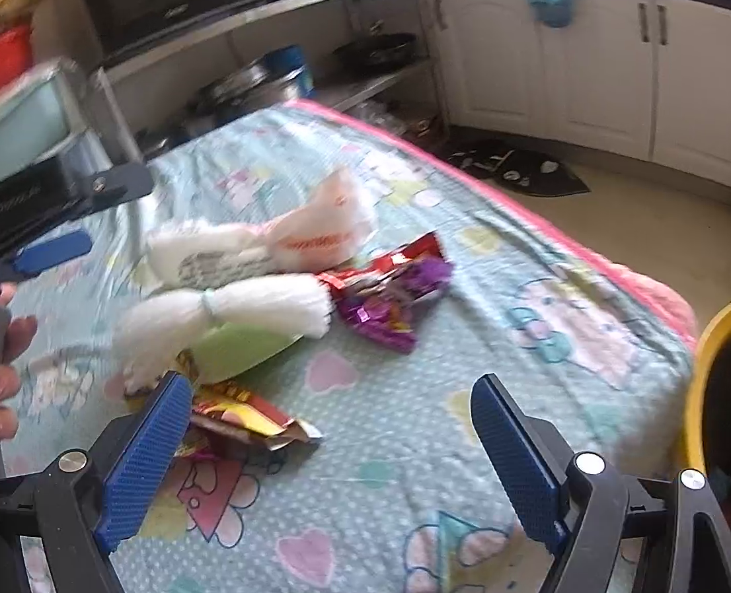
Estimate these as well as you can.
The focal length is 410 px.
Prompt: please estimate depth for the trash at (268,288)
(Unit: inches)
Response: around 8.8 in

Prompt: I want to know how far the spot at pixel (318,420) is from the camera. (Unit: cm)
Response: around 23.0 cm

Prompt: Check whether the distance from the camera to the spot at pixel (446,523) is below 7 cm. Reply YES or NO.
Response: NO

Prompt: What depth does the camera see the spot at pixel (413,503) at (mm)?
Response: around 181 mm

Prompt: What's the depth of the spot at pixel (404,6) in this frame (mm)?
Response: around 1273 mm

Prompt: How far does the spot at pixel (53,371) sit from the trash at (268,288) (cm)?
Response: around 27.2 cm

